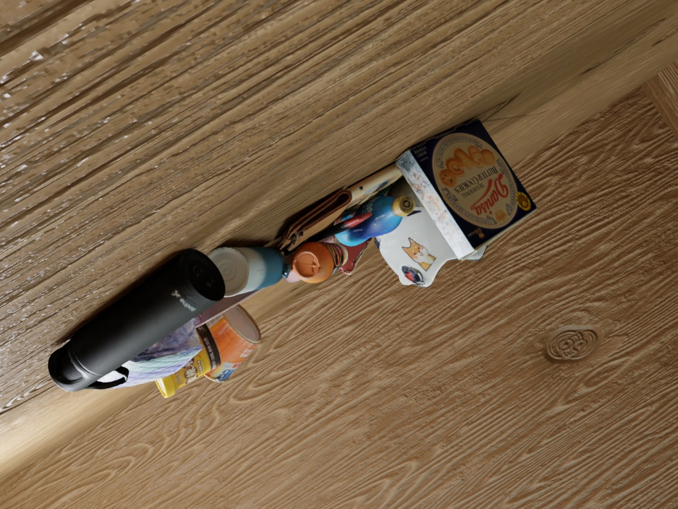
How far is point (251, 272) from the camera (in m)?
0.882
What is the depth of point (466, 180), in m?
0.985
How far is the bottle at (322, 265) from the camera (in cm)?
108.7
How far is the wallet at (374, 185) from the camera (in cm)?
101.8
